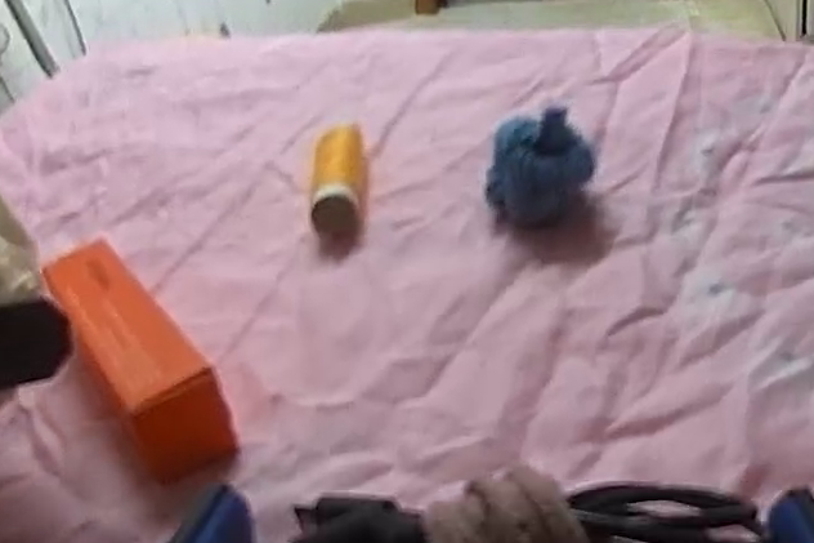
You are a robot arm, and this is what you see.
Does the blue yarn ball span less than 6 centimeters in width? Yes
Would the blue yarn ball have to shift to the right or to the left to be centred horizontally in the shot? Left
